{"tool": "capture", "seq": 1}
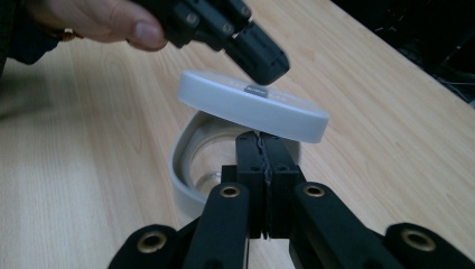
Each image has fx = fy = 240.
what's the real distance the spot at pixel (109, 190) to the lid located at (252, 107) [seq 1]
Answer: Straight line: 18.7 cm.
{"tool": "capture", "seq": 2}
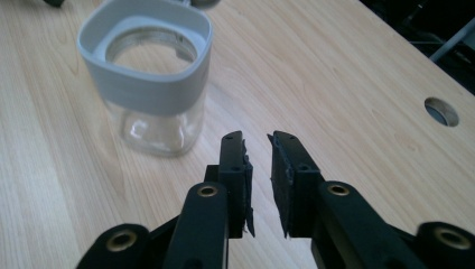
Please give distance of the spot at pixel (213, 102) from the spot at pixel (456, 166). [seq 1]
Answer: 34.7 cm or so.
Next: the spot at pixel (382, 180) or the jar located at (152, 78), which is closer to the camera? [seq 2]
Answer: The jar located at (152, 78), I think.
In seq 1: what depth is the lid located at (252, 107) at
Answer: 9.6 cm.
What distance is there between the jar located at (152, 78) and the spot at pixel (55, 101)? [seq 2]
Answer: Around 15.5 cm.
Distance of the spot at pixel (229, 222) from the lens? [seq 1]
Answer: Roughly 5.9 cm from the viewpoint.
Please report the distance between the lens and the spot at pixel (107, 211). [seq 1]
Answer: 21.1 cm.
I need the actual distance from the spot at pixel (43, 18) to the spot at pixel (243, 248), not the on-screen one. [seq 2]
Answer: That's roughly 33.2 cm.
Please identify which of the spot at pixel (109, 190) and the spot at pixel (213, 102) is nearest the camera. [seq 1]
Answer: That's the spot at pixel (213, 102).
